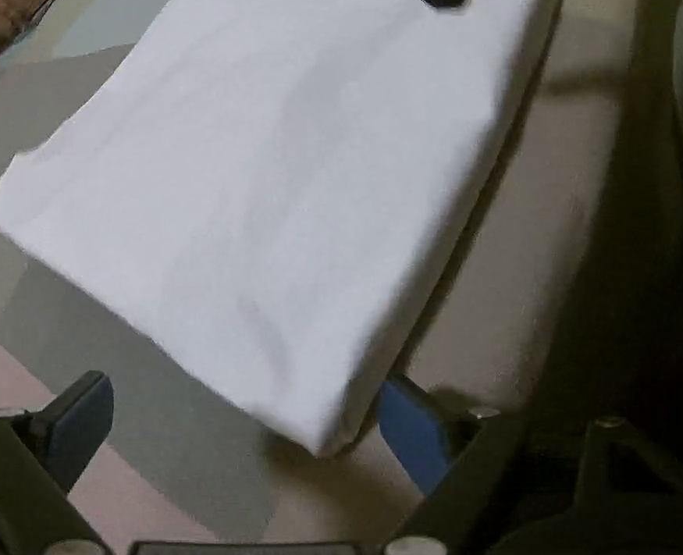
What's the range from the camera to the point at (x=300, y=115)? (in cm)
23.4

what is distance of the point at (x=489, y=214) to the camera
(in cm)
19.4

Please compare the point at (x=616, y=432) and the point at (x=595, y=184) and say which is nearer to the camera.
point at (x=616, y=432)

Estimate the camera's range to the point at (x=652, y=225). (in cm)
16.4

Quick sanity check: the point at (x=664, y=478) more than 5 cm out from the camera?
Yes.

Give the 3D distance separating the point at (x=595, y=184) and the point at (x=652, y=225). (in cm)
2.5

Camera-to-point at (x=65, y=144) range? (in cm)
32.1

